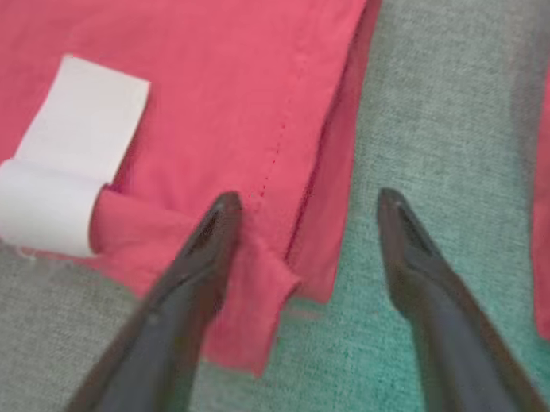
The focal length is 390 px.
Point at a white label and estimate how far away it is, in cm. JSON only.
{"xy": [71, 147], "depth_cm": 11.7}
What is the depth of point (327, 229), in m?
0.113
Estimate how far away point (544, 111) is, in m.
0.101
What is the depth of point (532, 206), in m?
0.118
